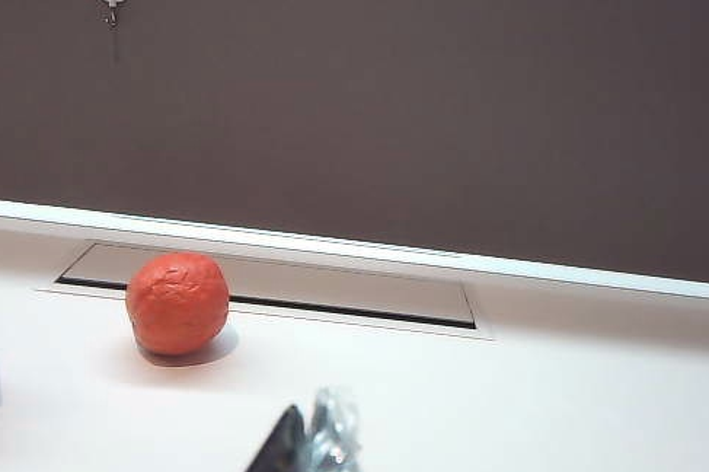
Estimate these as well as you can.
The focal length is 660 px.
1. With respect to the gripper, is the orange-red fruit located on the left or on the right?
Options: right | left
left
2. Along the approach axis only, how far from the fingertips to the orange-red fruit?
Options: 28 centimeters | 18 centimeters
28 centimeters
